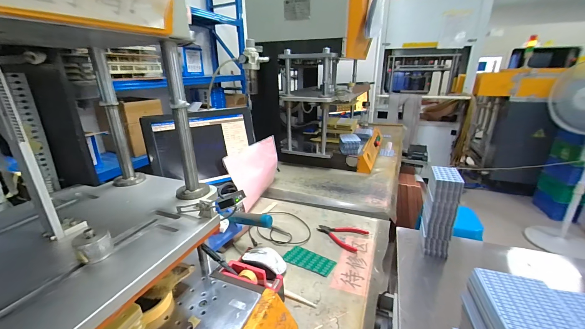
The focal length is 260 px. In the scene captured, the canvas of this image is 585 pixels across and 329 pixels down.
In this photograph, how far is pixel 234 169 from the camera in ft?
2.781

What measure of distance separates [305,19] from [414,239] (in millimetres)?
952

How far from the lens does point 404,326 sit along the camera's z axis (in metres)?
0.607

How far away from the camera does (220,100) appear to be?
96.15 inches

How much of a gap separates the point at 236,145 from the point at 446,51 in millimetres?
2279

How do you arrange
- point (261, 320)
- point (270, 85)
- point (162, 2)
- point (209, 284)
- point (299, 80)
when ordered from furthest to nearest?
point (299, 80) > point (270, 85) > point (209, 284) > point (261, 320) > point (162, 2)

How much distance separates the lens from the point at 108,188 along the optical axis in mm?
530

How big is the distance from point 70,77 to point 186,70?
1707mm

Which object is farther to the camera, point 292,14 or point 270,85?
point 270,85

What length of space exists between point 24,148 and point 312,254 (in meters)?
0.586

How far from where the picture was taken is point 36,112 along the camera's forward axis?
0.538 meters

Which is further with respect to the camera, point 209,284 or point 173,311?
point 209,284

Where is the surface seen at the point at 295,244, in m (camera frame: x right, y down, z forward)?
(0.008, 0.226, 0.723)

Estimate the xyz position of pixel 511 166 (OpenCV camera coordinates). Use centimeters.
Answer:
(190.6, 2.2, 223.4)

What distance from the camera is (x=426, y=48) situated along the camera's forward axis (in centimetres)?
222.2

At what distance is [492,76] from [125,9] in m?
2.737

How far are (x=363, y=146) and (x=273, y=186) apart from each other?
51.1cm

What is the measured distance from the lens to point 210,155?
91.4 centimetres

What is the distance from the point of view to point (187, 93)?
7.829 feet

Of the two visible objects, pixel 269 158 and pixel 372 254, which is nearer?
pixel 372 254

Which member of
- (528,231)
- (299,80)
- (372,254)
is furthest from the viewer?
(528,231)

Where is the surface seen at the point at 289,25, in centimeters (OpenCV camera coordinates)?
(-1.4, -59.6, 110.1)

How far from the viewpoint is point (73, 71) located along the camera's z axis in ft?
1.775
